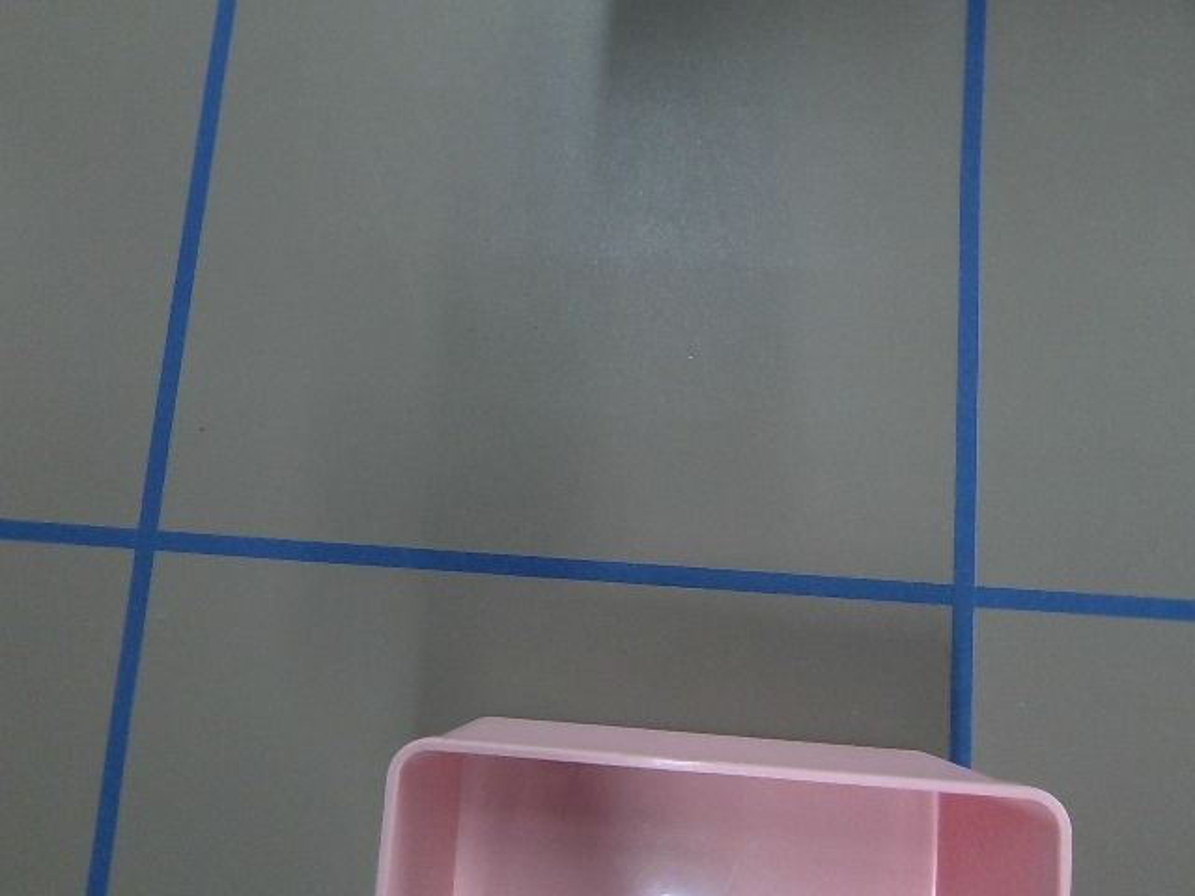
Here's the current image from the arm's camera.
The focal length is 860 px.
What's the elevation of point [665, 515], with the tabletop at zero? About 0.0 in.
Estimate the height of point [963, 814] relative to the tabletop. About 0.9 in.
